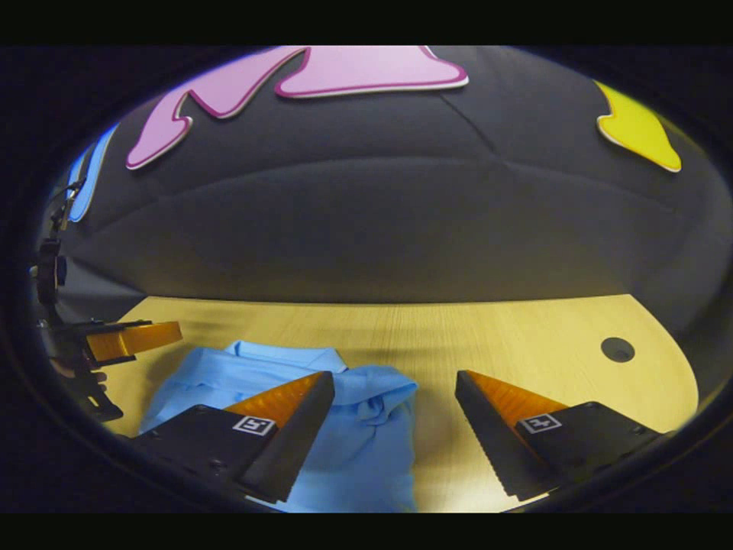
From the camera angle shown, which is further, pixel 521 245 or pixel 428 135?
pixel 521 245

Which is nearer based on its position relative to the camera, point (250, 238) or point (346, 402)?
point (346, 402)

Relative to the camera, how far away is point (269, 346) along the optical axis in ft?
0.83

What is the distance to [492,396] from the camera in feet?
0.30

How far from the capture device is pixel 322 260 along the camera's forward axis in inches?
10.86

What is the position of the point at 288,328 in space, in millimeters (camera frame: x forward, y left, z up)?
(297, 109, -81)

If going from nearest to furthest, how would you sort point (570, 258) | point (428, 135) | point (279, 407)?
point (279, 407), point (428, 135), point (570, 258)

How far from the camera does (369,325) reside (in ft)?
0.95

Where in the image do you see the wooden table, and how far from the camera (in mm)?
(498, 336), 235 mm

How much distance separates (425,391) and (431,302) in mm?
151

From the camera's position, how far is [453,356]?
222mm

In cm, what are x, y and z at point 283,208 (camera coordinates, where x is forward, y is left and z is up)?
(22.4, 8.9, 8.1)

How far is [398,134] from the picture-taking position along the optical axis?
158 mm

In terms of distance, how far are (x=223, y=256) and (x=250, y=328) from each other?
127 millimetres

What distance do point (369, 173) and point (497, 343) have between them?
0.25 m

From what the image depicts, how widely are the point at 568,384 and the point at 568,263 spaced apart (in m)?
0.19

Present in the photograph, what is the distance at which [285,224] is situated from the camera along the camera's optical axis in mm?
240

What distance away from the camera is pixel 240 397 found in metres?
0.18
